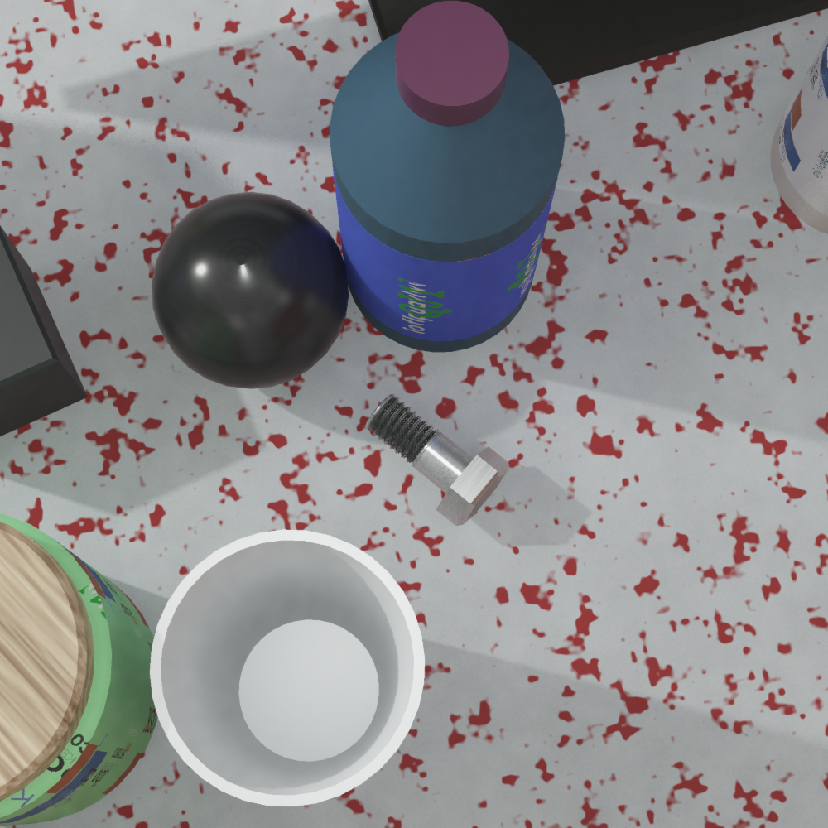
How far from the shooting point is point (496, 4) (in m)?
0.615

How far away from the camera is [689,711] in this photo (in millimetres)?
566

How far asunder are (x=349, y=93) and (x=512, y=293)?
10.6 centimetres

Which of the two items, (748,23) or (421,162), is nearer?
(421,162)

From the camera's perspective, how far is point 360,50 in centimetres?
62.1

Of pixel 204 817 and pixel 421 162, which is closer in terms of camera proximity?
pixel 421 162

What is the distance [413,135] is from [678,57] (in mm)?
202

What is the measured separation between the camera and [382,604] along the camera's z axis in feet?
1.601

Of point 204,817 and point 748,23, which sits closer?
point 204,817

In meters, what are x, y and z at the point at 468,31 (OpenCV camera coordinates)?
(0.014, -0.101, 0.437)

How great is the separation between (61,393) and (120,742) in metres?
0.130

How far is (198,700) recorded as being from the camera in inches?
19.73

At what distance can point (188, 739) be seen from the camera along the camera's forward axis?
465 millimetres

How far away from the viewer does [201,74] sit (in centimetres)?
61.9

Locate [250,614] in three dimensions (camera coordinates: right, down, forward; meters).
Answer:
(-0.053, 0.065, 0.534)

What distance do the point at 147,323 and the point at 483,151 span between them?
0.605ft

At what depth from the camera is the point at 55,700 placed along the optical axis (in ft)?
1.454
